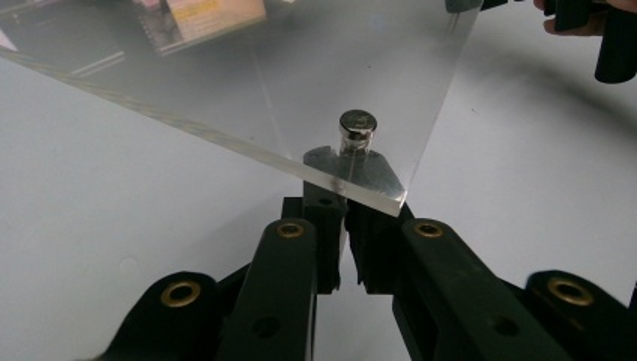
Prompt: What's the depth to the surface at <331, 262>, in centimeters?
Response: 8.0 cm

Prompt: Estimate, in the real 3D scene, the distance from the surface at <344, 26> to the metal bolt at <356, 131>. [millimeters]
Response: 187 mm

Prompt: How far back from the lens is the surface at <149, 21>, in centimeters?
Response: 19.3 cm

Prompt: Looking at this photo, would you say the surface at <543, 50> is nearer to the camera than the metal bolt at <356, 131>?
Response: No

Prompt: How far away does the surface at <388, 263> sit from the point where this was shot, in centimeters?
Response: 8.0 cm

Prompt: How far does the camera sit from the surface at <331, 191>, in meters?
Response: 0.086 m

